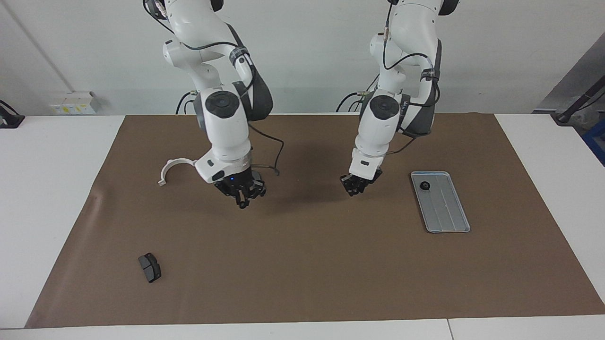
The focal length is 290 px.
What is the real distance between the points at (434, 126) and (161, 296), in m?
1.157
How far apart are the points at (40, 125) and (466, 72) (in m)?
2.264
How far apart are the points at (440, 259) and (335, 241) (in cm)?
32.3
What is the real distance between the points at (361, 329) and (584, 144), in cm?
120.6
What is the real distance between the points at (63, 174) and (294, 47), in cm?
126.0
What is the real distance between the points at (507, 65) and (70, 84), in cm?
272.4
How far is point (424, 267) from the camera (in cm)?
87.2
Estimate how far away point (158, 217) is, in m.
0.951
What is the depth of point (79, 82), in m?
1.779
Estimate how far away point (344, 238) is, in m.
0.921
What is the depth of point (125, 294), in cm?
81.2
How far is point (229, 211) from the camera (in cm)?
97.1
